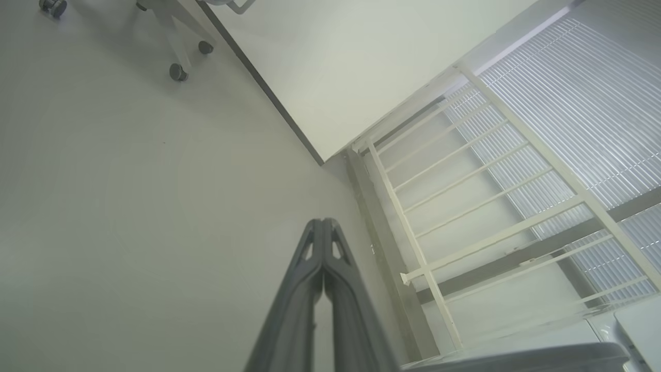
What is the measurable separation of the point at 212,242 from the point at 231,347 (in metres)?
0.277

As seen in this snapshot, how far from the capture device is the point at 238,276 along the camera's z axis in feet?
2.347

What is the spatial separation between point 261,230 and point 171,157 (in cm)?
37.7

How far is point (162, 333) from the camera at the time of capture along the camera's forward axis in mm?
511

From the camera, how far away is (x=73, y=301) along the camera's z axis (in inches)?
17.34

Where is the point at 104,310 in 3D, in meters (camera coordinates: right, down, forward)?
(-0.435, 0.249, 0.464)

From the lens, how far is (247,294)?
699mm

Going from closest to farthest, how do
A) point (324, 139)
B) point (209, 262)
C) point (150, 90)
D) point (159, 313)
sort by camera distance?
1. point (159, 313)
2. point (209, 262)
3. point (150, 90)
4. point (324, 139)

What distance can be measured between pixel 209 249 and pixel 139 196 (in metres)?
0.229

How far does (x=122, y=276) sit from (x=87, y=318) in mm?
95

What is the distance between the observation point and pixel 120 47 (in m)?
0.902

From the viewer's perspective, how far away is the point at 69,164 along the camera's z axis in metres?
0.566

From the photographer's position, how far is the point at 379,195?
5.375 ft

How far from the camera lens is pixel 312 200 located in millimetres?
1240

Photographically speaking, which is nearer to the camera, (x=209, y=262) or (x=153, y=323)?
(x=153, y=323)

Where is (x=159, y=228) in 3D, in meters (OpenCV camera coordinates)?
(-0.438, 0.120, 0.637)

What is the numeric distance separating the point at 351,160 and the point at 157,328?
138.9 centimetres

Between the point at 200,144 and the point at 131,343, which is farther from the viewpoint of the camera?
the point at 200,144

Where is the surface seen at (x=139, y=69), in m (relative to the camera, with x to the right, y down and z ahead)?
(-0.713, -0.422, 0.913)

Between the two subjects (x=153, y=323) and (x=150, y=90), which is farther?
(x=150, y=90)

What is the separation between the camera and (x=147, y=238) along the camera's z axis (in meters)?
0.601

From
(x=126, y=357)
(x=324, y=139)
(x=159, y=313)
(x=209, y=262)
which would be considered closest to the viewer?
(x=126, y=357)

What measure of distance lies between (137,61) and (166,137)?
38.2 cm
